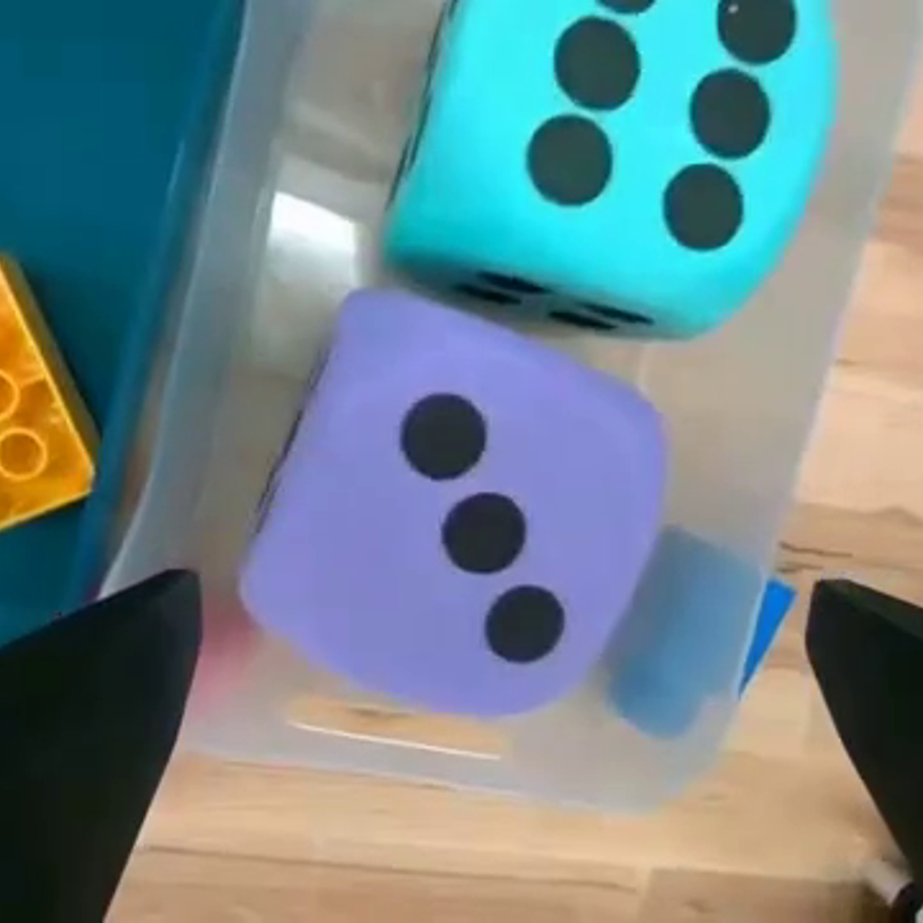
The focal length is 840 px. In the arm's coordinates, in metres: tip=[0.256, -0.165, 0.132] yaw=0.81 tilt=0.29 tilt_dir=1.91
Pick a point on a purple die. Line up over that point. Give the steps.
Purple die: pixel (457, 516)
Going straight down, the gripper lands at: (446, 527)
Gap right in the picture ≈ 0.002 m
Gap up in the picture ≈ 0.002 m
Picture right, in the arm's axes = (cos(yaw), sin(yaw)) = (cos(0.81), sin(0.81)) = (0.689, 0.724)
Picture up, in the arm's axes = (-sin(yaw), cos(yaw)) = (-0.724, 0.689)
Move = gap right × picture right + gap up × picture up = 0.002 × (0.689, 0.724) + 0.002 × (-0.724, 0.689) = (0.000, 0.003) m
Goal = tip + move = (0.256, -0.165) + (0.000, 0.003) = (0.256, -0.162) m
Length of the move = √(0.000² + 0.003²) = 0.003 m
Lined up to begin with (within 0.02 m)? 0.003 < 0.02, so yes
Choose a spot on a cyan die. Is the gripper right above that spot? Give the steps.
Cyan die: pixel (637, 139)
Going straight down, the gripper lands at: (446, 527)
Gap right in the picture ≈ 0.035 m
Gap up in the picture ≈ 0.075 m
Picture right, in the arm's axes = (cos(yaw), sin(yaw)) = (cos(0.81), sin(0.81)) = (0.689, 0.724)
Picture up, in the arm's axes = (-sin(yaw), cos(yaw)) = (-0.724, 0.689)
Move = gap right × picture right + gap up × picture up = 0.035 × (0.689, 0.724) + 0.075 × (-0.724, 0.689) = (-0.030, 0.077) m
Goal = tip + move = (0.256, -0.165) + (-0.030, 0.077) = (0.226, -0.088) m
Length of the move = √((-0.030)² + 0.077²) = 0.083 m
Lined up (within 0.02 m)? 0.083 ≥ 0.02, so no
